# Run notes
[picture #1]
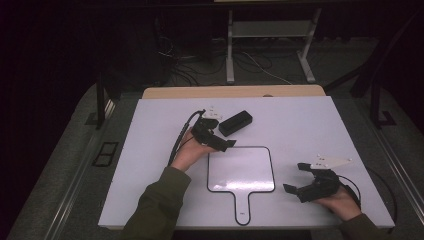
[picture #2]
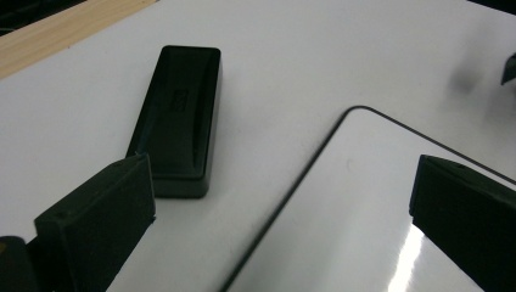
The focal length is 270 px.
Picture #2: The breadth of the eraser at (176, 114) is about 1.9 in.
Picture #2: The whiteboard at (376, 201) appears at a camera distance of 7.1 in.
